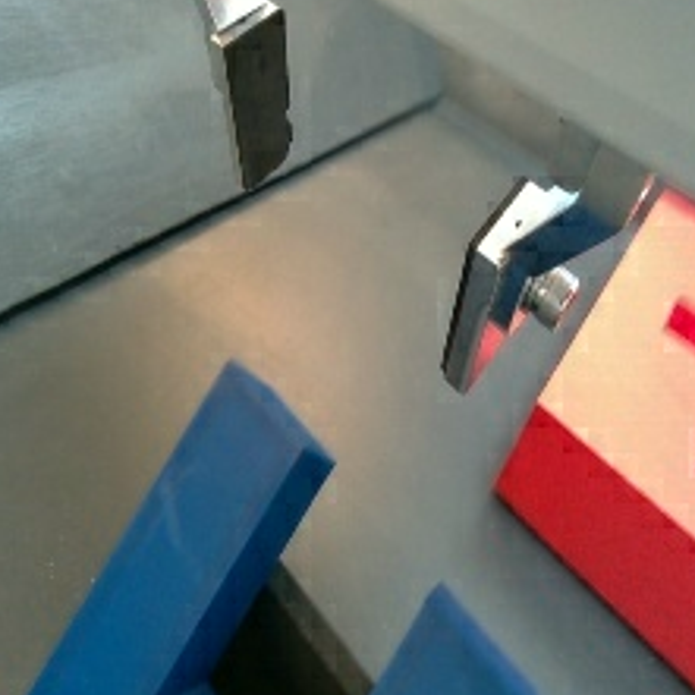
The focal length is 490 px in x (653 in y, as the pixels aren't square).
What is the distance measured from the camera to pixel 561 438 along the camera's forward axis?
0.699 ft

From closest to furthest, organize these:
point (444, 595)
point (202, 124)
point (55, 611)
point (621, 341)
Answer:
point (444, 595) → point (55, 611) → point (621, 341) → point (202, 124)

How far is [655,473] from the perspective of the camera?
20.4 cm

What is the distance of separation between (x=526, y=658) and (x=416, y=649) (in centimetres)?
12.3

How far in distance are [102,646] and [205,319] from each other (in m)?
0.17

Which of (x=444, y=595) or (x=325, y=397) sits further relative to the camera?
(x=325, y=397)

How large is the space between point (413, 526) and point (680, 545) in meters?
0.10

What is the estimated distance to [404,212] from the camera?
1.245ft

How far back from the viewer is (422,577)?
0.711 feet

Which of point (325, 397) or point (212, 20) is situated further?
point (325, 397)

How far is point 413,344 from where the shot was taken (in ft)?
0.98

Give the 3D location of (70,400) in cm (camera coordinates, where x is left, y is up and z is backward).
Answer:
(13.2, -1.9, -22.7)

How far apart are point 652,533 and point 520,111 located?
352 mm

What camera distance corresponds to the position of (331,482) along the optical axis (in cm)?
23.3

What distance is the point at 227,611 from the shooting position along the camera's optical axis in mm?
134

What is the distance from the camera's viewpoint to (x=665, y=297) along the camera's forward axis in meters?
0.28

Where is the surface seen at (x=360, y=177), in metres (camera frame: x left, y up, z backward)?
(-0.010, 0.102, -0.395)

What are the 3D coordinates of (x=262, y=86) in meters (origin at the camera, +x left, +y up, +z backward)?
(0.025, 0.057, -0.141)

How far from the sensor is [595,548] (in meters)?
0.22

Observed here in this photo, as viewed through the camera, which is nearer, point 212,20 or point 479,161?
point 212,20

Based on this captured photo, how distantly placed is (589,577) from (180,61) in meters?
0.33

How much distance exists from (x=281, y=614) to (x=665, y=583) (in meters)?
0.16

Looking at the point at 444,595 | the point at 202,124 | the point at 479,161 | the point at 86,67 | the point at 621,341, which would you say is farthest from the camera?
the point at 479,161
